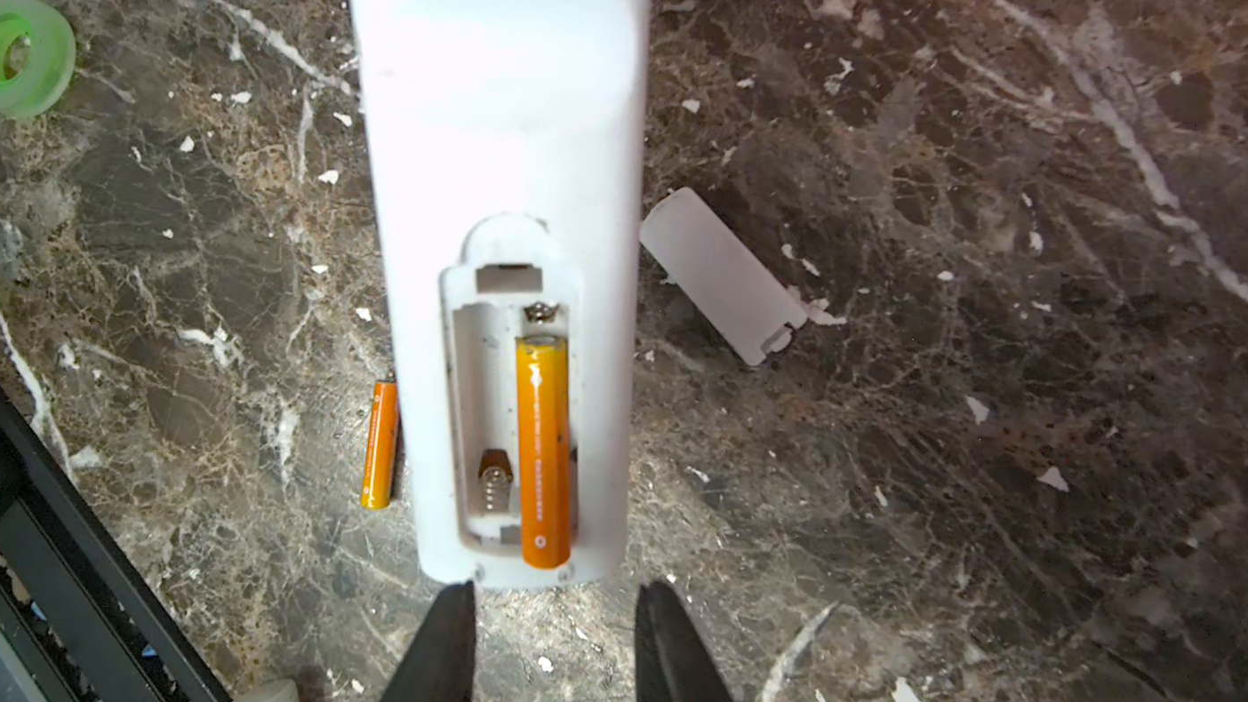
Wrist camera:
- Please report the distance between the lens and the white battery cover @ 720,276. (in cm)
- 20.5 centimetres
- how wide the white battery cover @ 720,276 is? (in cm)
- 2.6 centimetres
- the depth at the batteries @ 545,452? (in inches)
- 4.6 inches
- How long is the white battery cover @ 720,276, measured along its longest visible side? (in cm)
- 6.2 centimetres
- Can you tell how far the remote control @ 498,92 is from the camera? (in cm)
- 9.8 centimetres
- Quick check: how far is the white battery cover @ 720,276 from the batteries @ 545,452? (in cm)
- 11.1 centimetres
